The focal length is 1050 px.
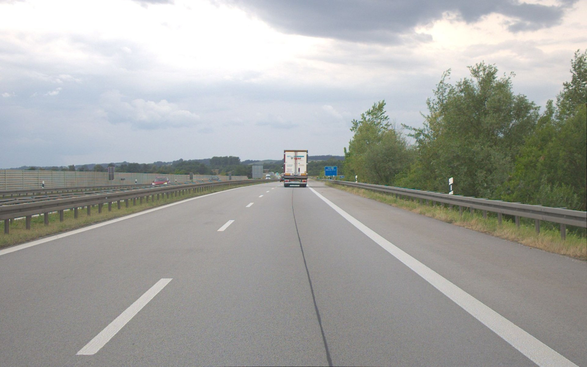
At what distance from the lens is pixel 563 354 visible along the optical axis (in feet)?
28.7

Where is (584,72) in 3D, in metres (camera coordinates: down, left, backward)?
(-4.88, -13.46, -48.09)

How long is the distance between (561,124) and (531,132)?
26.0 ft

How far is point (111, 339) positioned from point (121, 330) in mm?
503

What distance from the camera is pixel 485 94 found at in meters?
46.8

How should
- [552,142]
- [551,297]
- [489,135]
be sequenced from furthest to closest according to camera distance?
[489,135]
[552,142]
[551,297]

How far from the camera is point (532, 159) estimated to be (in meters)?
37.9

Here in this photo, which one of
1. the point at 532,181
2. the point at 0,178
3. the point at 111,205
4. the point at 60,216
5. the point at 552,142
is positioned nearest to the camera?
the point at 60,216

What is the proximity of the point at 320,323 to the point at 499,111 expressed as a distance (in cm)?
3678

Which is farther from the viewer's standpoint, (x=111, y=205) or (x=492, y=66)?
(x=492, y=66)

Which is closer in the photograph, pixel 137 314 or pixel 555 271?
pixel 137 314

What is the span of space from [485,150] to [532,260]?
28001 millimetres

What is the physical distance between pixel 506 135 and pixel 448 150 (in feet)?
25.0

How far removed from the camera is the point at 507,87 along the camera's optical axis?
149 ft

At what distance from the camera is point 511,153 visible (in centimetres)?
4318

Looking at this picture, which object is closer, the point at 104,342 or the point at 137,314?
the point at 104,342

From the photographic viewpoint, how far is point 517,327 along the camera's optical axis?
1024cm

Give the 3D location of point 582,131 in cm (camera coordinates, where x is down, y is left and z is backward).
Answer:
(-174, -1050, -3777)

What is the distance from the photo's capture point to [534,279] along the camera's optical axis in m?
14.6

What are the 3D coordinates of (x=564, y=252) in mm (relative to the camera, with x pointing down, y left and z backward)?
(1330, -5008, -19208)

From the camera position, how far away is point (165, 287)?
13.4 m

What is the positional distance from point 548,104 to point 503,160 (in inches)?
222

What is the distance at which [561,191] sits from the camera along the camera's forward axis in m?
34.5
